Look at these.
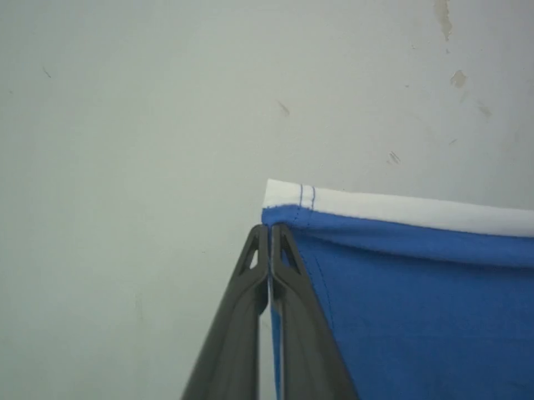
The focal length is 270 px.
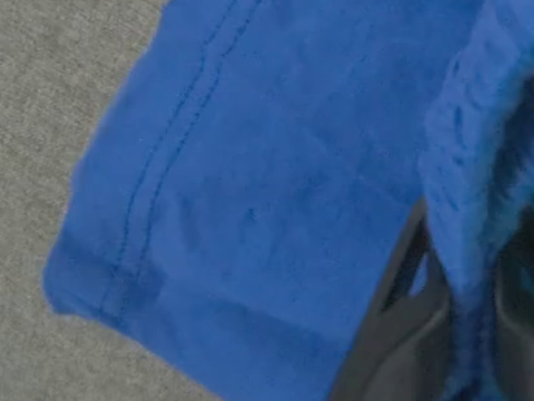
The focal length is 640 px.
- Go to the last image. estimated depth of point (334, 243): 155 millimetres
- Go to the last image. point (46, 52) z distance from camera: 186 millimetres
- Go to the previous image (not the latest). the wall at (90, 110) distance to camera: 242 millimetres
